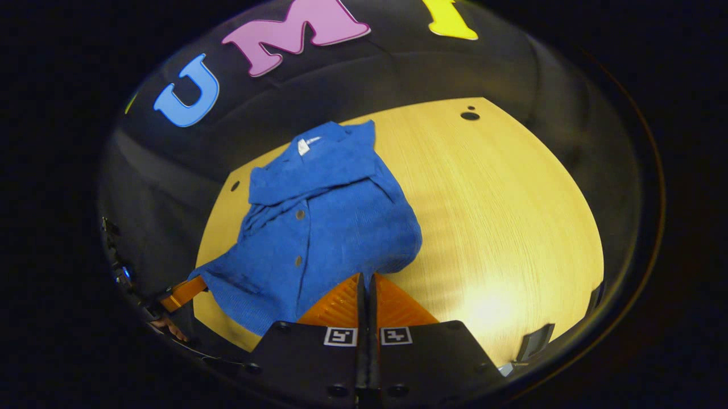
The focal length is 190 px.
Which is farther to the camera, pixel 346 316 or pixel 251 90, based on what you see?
pixel 251 90

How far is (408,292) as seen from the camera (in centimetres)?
22.4

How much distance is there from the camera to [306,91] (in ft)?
1.316

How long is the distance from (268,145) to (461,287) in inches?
29.27

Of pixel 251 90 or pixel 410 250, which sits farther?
pixel 251 90

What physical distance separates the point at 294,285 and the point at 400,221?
21.2cm

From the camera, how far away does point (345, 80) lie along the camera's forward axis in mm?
386

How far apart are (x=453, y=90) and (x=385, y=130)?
30.5cm

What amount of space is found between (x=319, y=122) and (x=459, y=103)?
468 millimetres

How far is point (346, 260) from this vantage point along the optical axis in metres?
0.270

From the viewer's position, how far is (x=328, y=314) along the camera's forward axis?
0.086 meters

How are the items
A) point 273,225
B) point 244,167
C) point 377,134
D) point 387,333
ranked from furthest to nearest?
point 244,167 > point 377,134 > point 273,225 > point 387,333

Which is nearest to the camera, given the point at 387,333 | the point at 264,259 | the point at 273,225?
the point at 387,333

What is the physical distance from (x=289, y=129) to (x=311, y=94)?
173 mm

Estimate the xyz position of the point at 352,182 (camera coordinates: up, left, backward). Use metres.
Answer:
(0.060, 0.026, -0.355)

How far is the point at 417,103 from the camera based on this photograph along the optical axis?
48.3cm

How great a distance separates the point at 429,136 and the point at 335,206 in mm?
290

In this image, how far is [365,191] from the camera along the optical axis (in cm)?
33.4

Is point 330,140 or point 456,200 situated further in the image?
point 330,140

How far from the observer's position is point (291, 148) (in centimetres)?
53.7

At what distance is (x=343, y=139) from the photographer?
0.462 m

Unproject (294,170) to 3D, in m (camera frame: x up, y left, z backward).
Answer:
(0.119, 0.191, -0.456)

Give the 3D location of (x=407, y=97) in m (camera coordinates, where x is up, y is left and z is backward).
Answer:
(0.395, -0.132, -0.460)
